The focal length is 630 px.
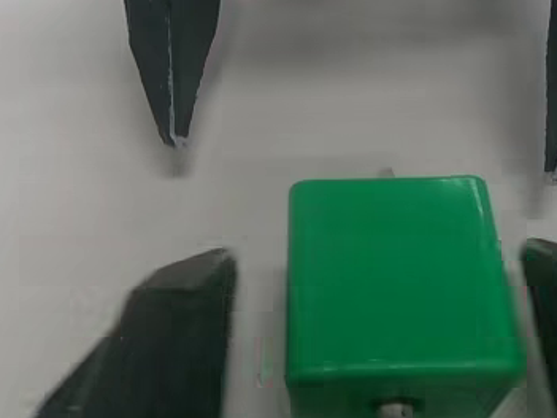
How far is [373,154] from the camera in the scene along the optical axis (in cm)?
13.0

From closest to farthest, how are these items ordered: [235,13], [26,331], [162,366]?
[162,366] → [26,331] → [235,13]

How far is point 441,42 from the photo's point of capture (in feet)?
0.485

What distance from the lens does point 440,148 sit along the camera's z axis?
5.09 inches

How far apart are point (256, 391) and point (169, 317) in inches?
1.30

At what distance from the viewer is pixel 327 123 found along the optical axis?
13.6 centimetres

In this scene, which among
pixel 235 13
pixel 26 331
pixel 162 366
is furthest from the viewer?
pixel 235 13

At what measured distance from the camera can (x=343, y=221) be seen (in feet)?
0.294

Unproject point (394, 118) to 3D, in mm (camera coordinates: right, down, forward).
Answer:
(25, -20, 135)

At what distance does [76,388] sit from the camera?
0.066m

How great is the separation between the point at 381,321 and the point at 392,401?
11mm

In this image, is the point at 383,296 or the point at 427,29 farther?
the point at 427,29

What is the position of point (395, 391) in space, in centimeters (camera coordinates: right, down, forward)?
(1.5, 2.4, 8.0)

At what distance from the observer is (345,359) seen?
7.7cm

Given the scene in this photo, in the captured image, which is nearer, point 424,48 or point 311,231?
point 311,231

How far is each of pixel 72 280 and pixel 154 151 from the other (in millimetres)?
32

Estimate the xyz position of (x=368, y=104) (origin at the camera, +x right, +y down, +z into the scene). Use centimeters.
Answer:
(2.0, -2.3, 13.9)

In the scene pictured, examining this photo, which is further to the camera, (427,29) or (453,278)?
(427,29)

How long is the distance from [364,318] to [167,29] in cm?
6.6

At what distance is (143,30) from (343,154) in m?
0.046

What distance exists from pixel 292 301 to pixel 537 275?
3.9cm

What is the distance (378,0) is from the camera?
0.158 metres

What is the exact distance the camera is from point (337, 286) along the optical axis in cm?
8.3
